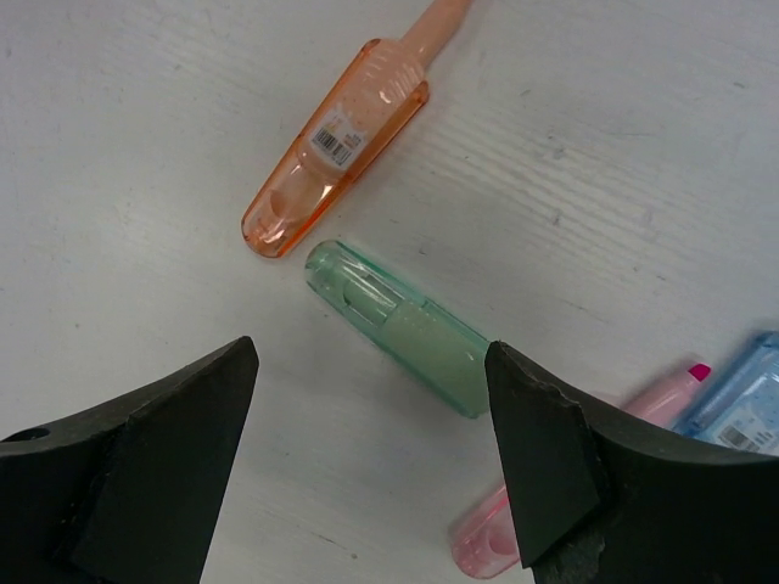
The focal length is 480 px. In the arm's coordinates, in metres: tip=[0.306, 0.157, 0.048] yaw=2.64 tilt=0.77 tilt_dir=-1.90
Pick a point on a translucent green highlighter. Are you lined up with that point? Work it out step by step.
Translucent green highlighter: pixel (422, 335)
Where the gripper would land if lowered straight down: (384, 334)
Error right in the image ≈ 0.014 m
Error up in the image ≈ 0.001 m
Image right, in the arm's axes = (cos(yaw), sin(yaw)) = (cos(2.64), sin(2.64)) = (-0.877, 0.481)
Image up, in the arm's axes = (-sin(yaw), cos(yaw)) = (-0.481, -0.877)
Move = error right × image right + error up × image up = 0.014 × (-0.877, 0.481) + 0.001 × (-0.481, -0.877) = (-0.013, 0.006) m
Target = tip + move = (0.306, 0.157) + (-0.013, 0.006) = (0.293, 0.163) m
Length of the move = √((-0.013)² + 0.006²) = 0.014 m
Lined up (within 0.02 m)? 0.014 < 0.02, so yes
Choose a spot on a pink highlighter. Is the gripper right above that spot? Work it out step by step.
Pink highlighter: pixel (485, 550)
Where the gripper would land if lowered straight down: (384, 334)
Error right in the image ≈ 0.041 m
Error up in the image ≈ -0.083 m
Image right, in the arm's axes = (cos(yaw), sin(yaw)) = (cos(2.64), sin(2.64)) = (-0.877, 0.481)
Image up, in the arm's axes = (-sin(yaw), cos(yaw)) = (-0.481, -0.877)
Move = error right × image right + error up × image up = 0.041 × (-0.877, 0.481) + (-0.083) × (-0.481, -0.877) = (0.004, 0.093) m
Target = tip + move = (0.306, 0.157) + (0.004, 0.093) = (0.310, 0.250) m
Length of the move = √(0.004² + 0.093²) = 0.093 m
Lined up (within 0.02 m)? 0.093 ≥ 0.02, so no
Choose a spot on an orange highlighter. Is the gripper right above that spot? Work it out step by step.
Orange highlighter: pixel (377, 96)
Where the gripper would land if lowered straight down: (384, 334)
Error right in the image ≈ -0.001 m
Error up in the image ≈ 0.081 m
Image right, in the arm's axes = (cos(yaw), sin(yaw)) = (cos(2.64), sin(2.64)) = (-0.877, 0.481)
Image up, in the arm's axes = (-sin(yaw), cos(yaw)) = (-0.481, -0.877)
Move = error right × image right + error up × image up = -0.001 × (-0.877, 0.481) + 0.081 × (-0.481, -0.877) = (-0.038, -0.072) m
Target = tip + move = (0.306, 0.157) + (-0.038, -0.072) = (0.268, 0.085) m
Length of the move = √((-0.038)² + (-0.072)²) = 0.081 m
Lined up (within 0.02 m)? 0.081 ≥ 0.02, so no
